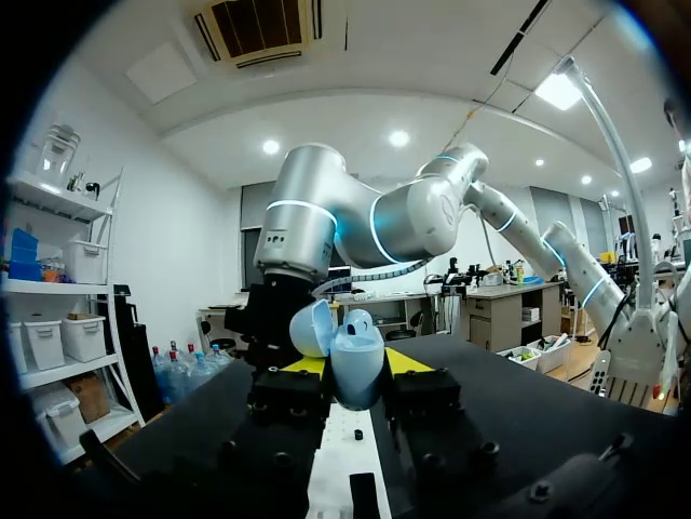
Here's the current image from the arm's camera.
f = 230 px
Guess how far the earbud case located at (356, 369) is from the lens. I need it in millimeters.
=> approx. 96 mm
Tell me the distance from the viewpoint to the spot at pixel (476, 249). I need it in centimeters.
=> approx. 302.3 cm
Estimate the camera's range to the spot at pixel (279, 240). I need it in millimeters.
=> approx. 243 mm
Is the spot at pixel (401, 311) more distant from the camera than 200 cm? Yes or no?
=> yes
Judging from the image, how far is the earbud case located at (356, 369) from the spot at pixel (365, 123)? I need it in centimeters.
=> approx. 234.6 cm
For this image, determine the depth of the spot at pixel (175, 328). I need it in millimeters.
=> approx. 1699 mm
